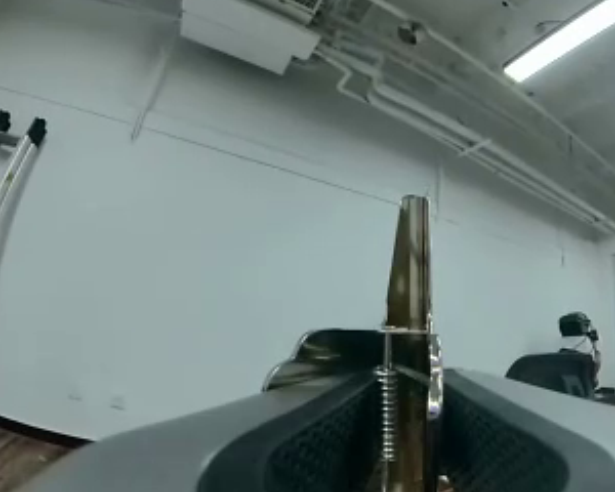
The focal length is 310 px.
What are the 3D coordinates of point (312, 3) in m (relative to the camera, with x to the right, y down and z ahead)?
(-0.111, -3.008, 3.330)

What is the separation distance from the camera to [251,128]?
4.708 metres

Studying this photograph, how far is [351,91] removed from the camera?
14.622 feet

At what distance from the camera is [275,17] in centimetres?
355.8

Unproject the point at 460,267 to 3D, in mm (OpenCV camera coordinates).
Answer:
(2777, 428, 5231)

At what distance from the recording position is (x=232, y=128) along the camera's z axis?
15.179ft

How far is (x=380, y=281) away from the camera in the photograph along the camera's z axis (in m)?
4.766

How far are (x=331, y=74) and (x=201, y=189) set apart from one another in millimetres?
3042

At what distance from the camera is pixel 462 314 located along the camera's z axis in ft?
16.501

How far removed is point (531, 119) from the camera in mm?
5438

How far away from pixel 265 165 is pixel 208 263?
1.625 m

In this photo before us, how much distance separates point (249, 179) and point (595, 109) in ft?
24.050

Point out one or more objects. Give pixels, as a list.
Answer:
- slim silver metal spring clamp [408, 324]

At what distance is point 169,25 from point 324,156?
349.4 centimetres

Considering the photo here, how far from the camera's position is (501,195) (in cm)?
594.3

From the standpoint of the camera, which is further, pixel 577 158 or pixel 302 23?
pixel 577 158
